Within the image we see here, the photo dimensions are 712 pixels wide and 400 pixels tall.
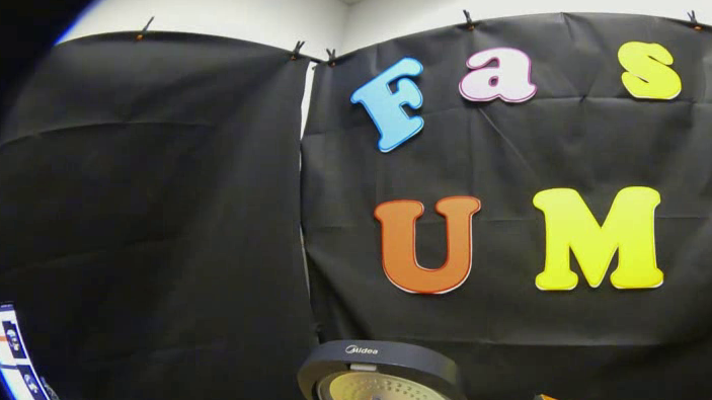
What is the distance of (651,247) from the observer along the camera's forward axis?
1.727 ft

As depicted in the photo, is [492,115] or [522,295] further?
[492,115]

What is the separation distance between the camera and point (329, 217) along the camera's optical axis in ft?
3.671

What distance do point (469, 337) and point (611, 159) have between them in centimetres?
67.3

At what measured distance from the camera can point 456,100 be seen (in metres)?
0.949

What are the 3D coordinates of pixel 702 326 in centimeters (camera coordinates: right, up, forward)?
(80.1, -30.6, 37.1)

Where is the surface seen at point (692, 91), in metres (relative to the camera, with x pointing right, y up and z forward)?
(0.848, 0.440, 0.489)

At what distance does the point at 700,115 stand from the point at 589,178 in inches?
16.50

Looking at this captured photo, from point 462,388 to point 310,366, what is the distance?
0.184 metres

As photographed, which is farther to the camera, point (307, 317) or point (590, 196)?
point (307, 317)

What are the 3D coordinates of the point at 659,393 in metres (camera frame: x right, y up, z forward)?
(0.727, -0.533, 0.389)

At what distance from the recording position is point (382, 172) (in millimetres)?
1058

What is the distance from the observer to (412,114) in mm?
1040

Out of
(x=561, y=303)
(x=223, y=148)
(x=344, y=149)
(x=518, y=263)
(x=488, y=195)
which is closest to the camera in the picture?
(x=561, y=303)

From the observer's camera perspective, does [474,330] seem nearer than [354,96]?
Yes

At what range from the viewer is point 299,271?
110.8 cm

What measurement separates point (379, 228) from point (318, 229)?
0.231 m

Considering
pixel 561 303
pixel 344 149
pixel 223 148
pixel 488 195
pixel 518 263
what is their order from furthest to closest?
1. pixel 344 149
2. pixel 223 148
3. pixel 488 195
4. pixel 518 263
5. pixel 561 303

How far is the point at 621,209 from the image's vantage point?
598 mm

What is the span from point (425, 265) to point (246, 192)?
64.0cm

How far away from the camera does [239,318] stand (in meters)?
0.934

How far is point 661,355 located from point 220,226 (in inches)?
51.89

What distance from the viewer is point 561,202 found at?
707 millimetres
